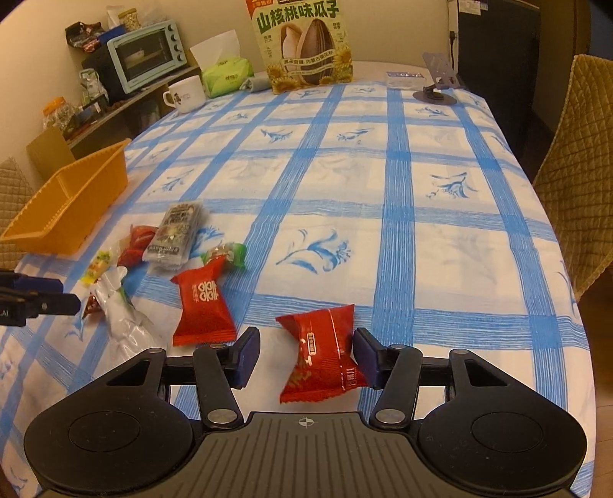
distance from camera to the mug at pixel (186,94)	568 millimetres.
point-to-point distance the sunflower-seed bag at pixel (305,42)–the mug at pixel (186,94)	311 millimetres.
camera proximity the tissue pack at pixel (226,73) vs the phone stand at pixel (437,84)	The phone stand.
